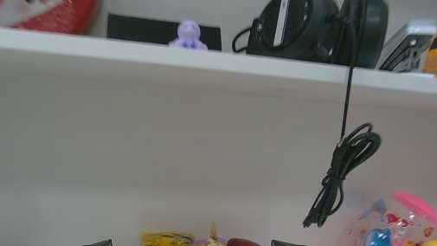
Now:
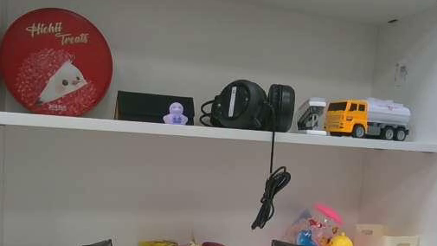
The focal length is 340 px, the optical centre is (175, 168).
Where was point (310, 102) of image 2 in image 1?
[408, 29]
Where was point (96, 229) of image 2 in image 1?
[83, 215]
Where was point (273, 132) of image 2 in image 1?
[350, 68]
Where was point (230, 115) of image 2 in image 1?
[277, 43]
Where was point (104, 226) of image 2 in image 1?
[94, 211]
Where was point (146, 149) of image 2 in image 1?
[153, 106]
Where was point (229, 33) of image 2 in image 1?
out of view
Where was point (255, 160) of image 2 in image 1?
[309, 127]
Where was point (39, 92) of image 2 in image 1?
out of view
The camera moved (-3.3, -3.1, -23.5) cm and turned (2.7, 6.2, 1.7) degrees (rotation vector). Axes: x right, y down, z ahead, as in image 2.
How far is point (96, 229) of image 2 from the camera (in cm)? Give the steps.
Match in image 1: (83, 215)
Lens distortion: small
With the camera's turn undone = (83, 215) rotated by (-2.7, -6.2, -1.7) degrees = (43, 237)
Disparity in x = 43 - 96 = -53 px
Pixels from centre = 43 - 175 = -132 px
Depth = (focal length * move right - pixels from centre * move ahead) / disparity = (340 * (-3.3) - (-132) * (-23.5)) / (-53) = (-1122 - 3102) / (-53) = -4224 / (-53) = 79.7 cm
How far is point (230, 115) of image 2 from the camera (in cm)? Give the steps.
Match in image 1: (277, 43)
Lens distortion: small
With the camera's turn undone = (277, 43) rotated by (-2.7, -6.2, -1.7) degrees = (233, 61)
Disparity in y = 61 - 115 = -54 px
Pixels from centre = 61 - 168 = -107 px
Depth = (focal length * move down - pixels from centre * move ahead) / disparity = (340 * (-3.1) - (-107) * (-23.5)) / (-54) = (-1054 - 2514.5) / (-54) = -3568.5 / (-54) = 66.1 cm
